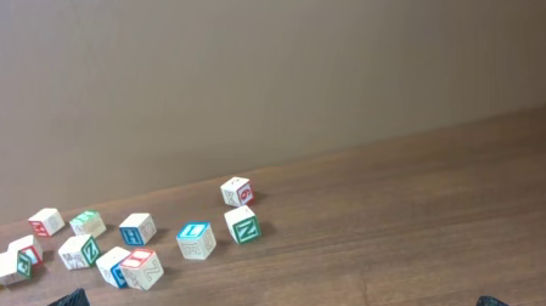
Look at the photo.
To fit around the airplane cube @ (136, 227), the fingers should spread 4.4 centimeters.
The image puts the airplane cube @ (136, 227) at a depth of 48.8 centimeters.
